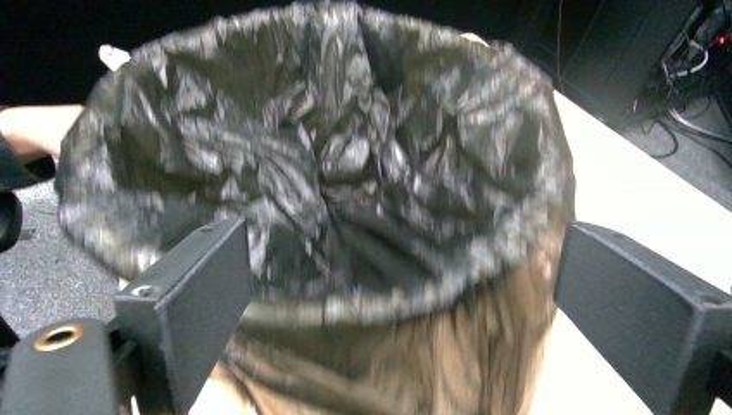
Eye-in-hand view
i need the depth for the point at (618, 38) roughly 1327 mm
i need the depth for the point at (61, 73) roughly 1020 mm
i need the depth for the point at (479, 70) roughly 218 mm
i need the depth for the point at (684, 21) roughly 1194 mm
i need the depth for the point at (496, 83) roughly 211 mm
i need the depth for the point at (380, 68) roughly 253 mm
